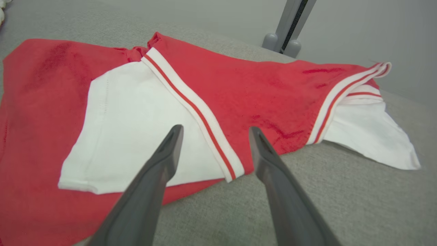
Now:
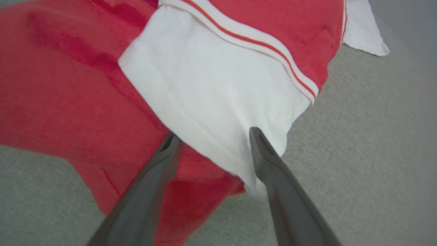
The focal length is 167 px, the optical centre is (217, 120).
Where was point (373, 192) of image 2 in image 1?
out of view
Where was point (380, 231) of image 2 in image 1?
out of view
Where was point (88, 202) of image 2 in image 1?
out of view
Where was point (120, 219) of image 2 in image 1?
on the gripper
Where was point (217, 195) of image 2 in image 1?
out of view
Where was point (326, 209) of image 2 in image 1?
out of view
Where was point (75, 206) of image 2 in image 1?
out of view
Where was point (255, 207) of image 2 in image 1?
out of view
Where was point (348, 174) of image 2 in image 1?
out of view
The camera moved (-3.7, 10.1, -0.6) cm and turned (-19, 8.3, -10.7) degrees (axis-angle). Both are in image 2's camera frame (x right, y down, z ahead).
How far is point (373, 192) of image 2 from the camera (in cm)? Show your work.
Match in image 1: out of view, so can't triangulate
Depth ≈ 16.5 cm
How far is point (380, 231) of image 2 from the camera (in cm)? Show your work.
Match in image 1: out of view, so can't triangulate
Depth ≈ 16.2 cm
